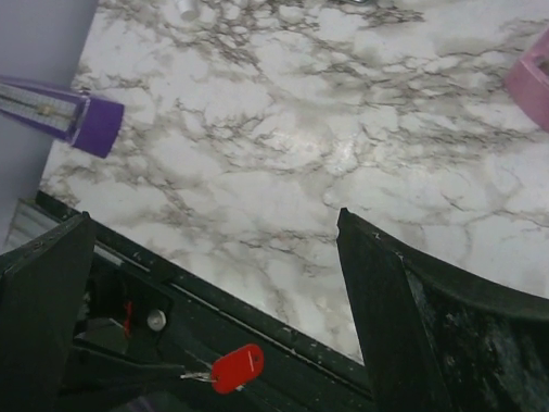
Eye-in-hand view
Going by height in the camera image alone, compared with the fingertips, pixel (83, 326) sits lower.
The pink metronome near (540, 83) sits 34 cm from the gripper's fingertips.
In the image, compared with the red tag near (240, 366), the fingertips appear higher.
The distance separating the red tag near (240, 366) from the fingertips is 19 cm.
